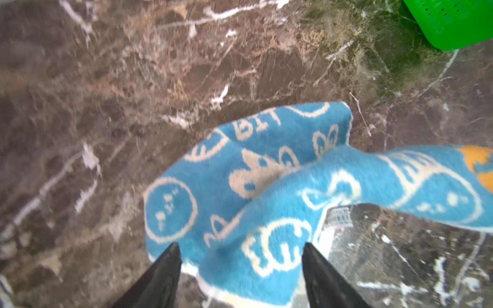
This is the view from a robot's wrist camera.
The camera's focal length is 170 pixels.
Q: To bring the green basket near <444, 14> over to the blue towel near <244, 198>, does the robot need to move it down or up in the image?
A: Down
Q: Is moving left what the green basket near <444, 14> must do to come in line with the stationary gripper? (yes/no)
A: Yes
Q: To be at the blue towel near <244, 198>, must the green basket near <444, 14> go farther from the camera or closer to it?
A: Closer
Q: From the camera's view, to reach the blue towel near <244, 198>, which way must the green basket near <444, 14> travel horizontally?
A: Left
